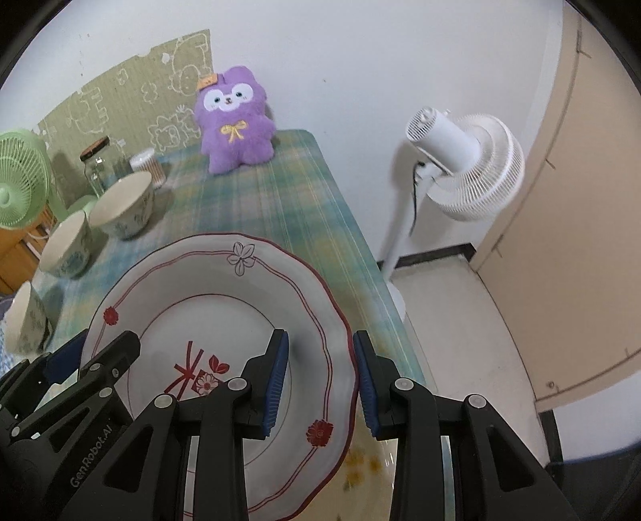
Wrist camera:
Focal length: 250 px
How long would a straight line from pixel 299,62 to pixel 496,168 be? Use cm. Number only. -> 45.6
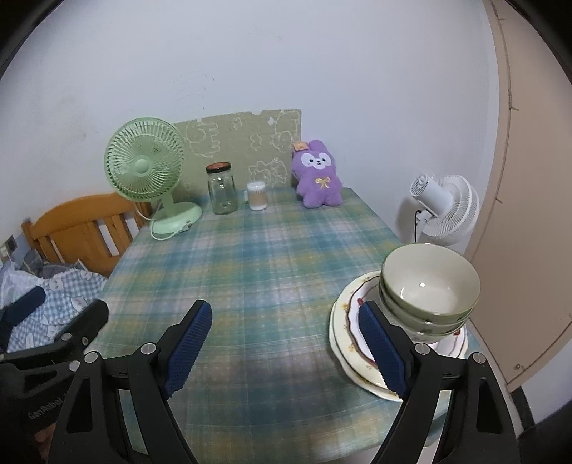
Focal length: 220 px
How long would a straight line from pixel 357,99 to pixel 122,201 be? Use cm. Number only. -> 89.3
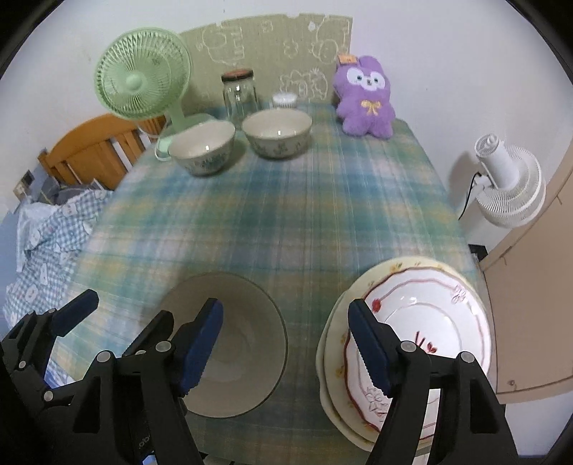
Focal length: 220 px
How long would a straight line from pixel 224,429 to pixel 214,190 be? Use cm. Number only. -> 34.8
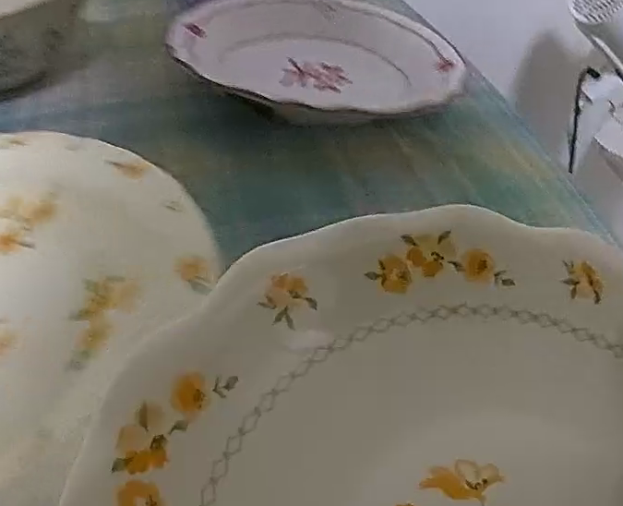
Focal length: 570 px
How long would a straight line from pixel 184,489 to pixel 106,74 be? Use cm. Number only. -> 30.5
